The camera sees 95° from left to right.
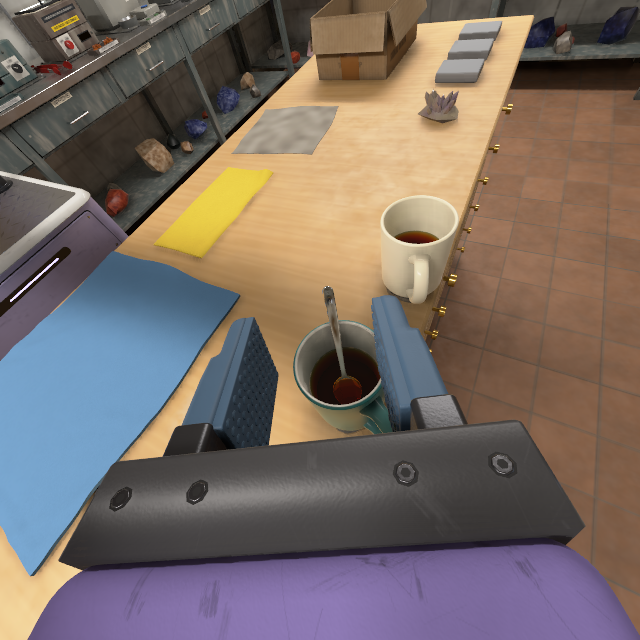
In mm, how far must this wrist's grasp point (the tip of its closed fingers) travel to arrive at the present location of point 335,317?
126

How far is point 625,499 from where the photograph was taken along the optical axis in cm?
90.0

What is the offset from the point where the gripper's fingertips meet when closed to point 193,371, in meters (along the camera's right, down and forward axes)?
(-0.166, 0.058, 0.250)

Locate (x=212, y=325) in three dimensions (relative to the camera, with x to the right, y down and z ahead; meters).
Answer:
(-0.151, 0.008, 0.409)

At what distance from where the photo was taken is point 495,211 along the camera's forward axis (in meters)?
1.61

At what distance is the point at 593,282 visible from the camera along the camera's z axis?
4.231 feet

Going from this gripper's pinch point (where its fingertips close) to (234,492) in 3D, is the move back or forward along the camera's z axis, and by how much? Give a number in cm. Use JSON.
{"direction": "back", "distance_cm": 7.1}

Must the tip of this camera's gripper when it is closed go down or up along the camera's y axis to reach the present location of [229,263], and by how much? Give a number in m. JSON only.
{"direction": "up", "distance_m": 0.101}

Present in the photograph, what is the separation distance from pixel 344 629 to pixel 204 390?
69mm

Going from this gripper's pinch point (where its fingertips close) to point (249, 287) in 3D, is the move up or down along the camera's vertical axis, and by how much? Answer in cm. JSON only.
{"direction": "up", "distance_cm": 5.8}

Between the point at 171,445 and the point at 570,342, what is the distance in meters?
1.52

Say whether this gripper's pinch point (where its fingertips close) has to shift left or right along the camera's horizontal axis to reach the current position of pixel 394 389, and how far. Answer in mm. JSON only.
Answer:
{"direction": "right", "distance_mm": 21}

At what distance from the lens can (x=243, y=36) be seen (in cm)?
272.4

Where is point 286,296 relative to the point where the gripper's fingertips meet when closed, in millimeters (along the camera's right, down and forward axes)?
(-48, -43, 288)

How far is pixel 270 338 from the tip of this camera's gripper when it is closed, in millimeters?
264

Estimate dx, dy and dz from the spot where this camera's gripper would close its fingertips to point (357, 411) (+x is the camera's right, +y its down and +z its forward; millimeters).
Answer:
(30, 64, 102)

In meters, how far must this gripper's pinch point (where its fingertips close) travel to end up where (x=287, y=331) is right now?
0.26

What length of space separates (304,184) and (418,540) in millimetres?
586

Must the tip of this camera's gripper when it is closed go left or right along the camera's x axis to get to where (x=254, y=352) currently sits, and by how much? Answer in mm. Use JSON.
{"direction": "left", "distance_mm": 26}

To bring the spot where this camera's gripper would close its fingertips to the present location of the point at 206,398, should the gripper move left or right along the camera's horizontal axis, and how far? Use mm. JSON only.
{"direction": "left", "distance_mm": 35}
